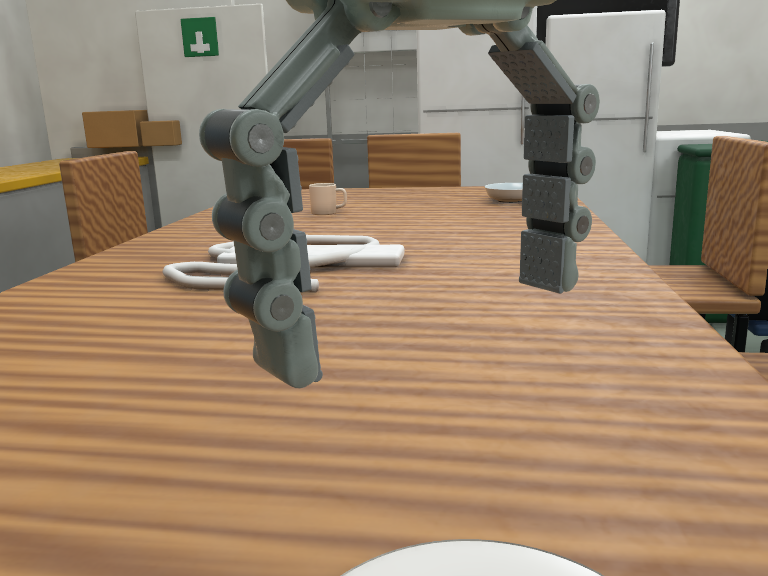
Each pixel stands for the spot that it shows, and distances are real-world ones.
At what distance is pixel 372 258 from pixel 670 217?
8.230 ft

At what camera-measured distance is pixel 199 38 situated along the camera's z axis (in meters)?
3.973

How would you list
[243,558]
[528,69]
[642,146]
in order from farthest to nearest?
[642,146] → [243,558] → [528,69]

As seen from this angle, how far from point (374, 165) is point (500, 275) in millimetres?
2032

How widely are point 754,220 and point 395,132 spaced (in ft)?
10.339

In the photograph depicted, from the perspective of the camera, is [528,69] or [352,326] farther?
[352,326]

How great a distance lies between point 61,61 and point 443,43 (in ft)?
8.272

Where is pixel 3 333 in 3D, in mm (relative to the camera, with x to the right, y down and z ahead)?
(-637, 76, 1106)

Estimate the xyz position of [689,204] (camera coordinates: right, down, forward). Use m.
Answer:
(1.466, -0.401, 3.170)

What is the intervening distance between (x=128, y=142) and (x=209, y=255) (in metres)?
2.850

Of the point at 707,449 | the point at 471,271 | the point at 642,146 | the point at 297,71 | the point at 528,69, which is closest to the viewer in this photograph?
the point at 297,71

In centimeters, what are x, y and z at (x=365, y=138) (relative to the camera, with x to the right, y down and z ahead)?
(-13.6, -109.8, 485.0)

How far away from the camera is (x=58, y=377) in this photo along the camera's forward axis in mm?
913

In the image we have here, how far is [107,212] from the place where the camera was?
7.958 feet

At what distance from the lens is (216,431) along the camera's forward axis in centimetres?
74.5

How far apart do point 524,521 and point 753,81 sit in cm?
477.1

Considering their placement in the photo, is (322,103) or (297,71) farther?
(322,103)

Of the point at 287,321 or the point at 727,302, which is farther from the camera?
the point at 727,302

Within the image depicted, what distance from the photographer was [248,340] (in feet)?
3.388

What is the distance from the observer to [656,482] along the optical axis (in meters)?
0.618

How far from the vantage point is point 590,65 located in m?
3.284

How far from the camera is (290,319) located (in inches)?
7.62

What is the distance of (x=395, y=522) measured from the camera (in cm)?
57.2
